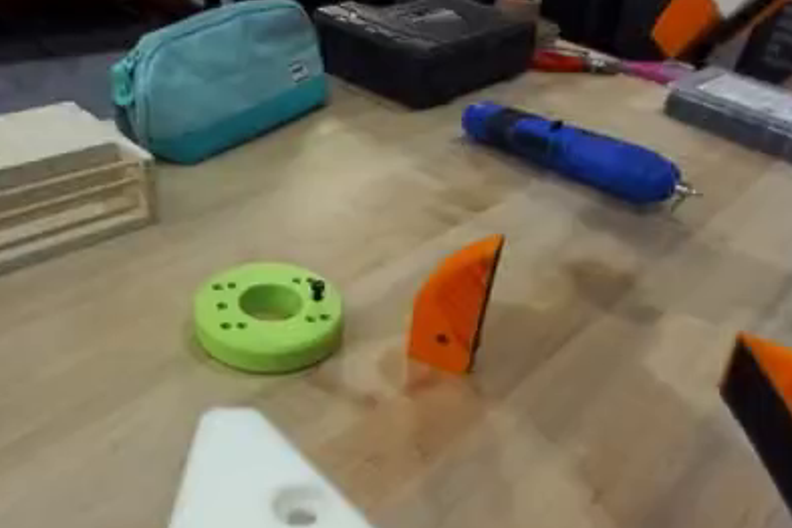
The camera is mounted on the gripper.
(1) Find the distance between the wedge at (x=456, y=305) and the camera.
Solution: 41.0 cm from the camera.
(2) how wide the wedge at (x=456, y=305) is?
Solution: Close to 3.9 cm.
